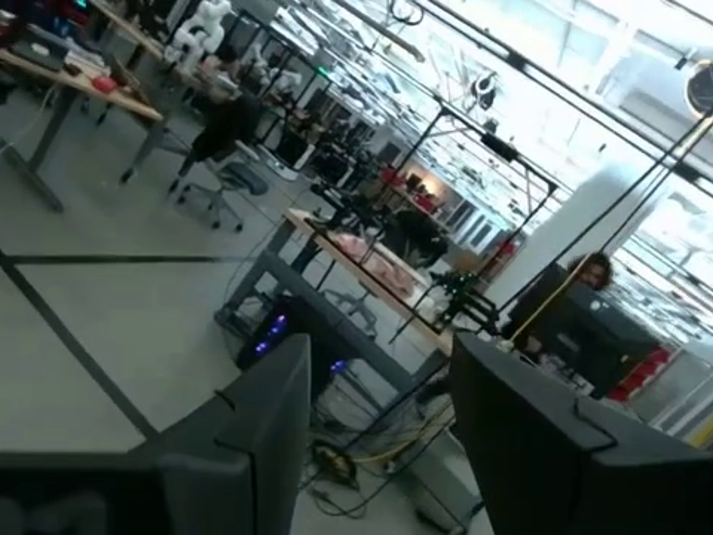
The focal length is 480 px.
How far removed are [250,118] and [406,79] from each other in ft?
5.778

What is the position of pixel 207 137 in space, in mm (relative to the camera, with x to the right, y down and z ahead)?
(-1266, -1100, 3972)

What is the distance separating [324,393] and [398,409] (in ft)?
1.532

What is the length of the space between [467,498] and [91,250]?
8.880ft

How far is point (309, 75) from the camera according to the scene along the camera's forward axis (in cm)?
513.8

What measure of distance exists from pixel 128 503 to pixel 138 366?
2352 millimetres

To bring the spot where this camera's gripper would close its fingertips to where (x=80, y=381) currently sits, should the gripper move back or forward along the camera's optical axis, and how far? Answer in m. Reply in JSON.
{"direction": "forward", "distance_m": 1.724}

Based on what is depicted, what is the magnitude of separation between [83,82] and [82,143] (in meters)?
1.520

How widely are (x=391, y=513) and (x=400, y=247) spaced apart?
1.573 m

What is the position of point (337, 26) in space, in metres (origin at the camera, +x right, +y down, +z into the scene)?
(-0.201, -2.558, 5.035)

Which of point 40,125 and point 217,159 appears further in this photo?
point 217,159

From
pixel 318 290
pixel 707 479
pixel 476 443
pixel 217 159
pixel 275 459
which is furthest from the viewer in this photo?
pixel 217 159

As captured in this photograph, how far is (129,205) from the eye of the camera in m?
3.339

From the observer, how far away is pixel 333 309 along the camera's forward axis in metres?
2.762

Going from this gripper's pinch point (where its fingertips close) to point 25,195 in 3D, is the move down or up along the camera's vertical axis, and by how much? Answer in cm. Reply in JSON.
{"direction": "up", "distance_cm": 43.0}

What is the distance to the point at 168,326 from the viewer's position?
2526mm

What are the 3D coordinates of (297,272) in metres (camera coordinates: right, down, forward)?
(-0.365, 0.032, 2.938)

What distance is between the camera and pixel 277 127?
5.186m

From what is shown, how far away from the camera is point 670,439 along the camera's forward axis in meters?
0.062

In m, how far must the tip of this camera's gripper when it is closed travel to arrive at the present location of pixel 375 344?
2.688

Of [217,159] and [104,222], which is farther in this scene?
[217,159]

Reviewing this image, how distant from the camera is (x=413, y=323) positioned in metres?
2.672

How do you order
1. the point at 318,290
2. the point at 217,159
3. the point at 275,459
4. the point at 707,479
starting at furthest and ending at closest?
the point at 217,159 → the point at 318,290 → the point at 275,459 → the point at 707,479

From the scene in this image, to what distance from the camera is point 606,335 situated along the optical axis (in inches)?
94.78

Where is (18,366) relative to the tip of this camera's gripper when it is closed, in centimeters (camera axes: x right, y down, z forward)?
(-126.6, 34.9, 158.8)

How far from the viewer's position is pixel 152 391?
6.759 ft

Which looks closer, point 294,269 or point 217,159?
point 294,269
